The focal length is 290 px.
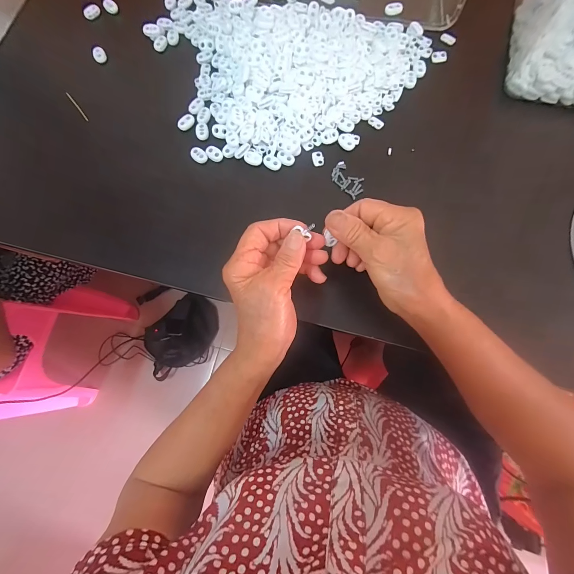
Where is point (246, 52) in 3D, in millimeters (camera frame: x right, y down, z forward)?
(-51, -290, 359)

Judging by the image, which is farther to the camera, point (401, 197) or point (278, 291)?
point (401, 197)

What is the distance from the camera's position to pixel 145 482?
0.910 feet

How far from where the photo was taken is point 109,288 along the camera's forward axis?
3.284ft

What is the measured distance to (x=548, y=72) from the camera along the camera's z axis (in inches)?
13.09

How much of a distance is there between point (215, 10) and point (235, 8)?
3.0 cm

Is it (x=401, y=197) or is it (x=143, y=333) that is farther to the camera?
(x=143, y=333)

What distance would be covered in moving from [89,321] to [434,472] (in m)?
1.089

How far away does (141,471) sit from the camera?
284mm

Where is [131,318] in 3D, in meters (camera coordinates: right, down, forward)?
(-0.603, 0.122, 1.124)

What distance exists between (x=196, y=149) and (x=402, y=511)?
407 mm

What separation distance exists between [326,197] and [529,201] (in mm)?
211

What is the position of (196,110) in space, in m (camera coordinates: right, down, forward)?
(-0.115, -0.223, 0.367)

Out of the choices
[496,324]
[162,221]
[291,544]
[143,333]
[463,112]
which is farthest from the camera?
[143,333]

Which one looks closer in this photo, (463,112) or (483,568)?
(483,568)

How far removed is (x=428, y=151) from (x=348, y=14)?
0.701 ft

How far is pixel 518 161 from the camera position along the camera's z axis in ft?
1.080

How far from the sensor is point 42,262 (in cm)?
71.2

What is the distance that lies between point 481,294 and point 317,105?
0.940 feet

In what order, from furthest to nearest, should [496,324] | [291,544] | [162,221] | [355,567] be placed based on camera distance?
[162,221], [496,324], [291,544], [355,567]

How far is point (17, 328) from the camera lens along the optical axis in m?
0.685

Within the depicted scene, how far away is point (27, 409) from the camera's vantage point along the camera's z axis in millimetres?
854

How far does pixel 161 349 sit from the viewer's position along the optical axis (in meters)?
1.062
